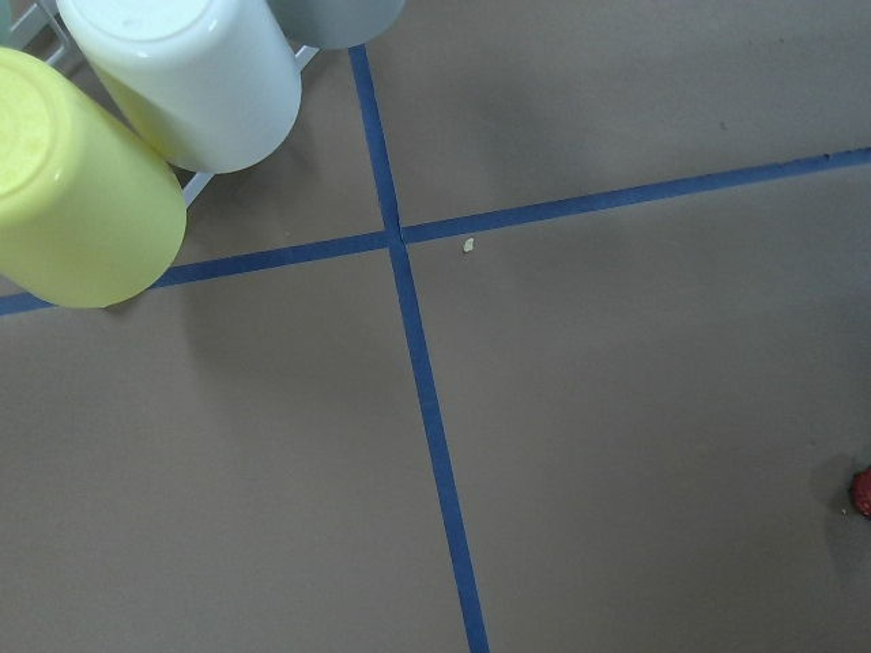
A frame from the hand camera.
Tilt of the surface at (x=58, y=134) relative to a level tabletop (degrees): 17
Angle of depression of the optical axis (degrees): 80
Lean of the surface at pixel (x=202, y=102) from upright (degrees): 5
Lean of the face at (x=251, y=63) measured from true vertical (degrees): 6
